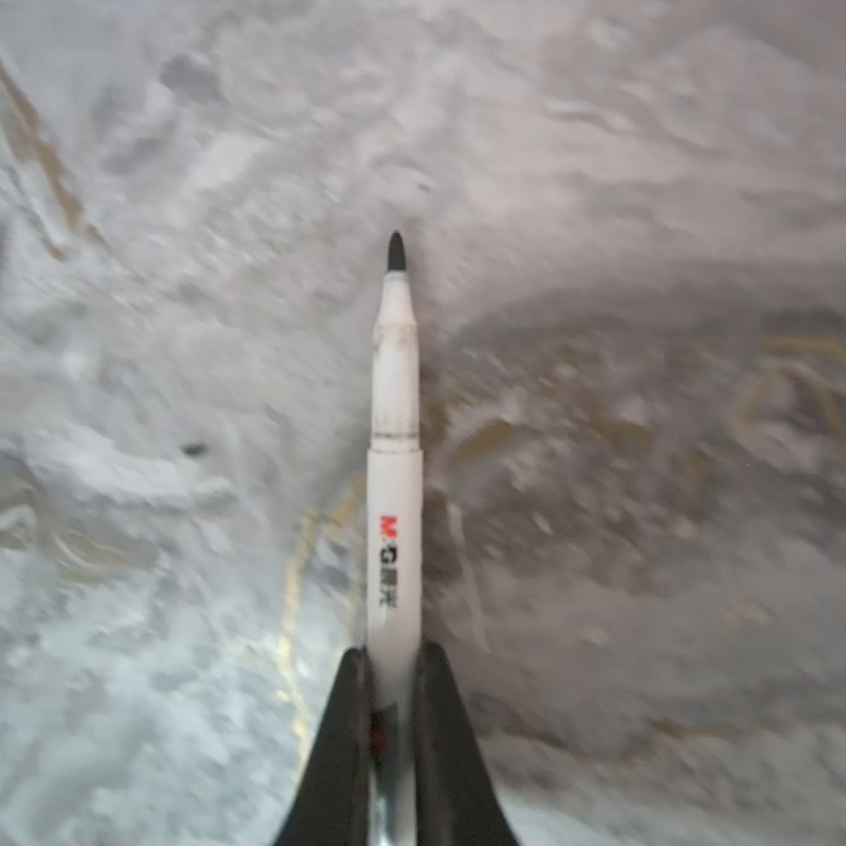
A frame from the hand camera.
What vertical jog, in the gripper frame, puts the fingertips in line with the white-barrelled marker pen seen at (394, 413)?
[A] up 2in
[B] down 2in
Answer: A
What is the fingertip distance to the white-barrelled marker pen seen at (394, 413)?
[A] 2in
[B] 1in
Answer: A
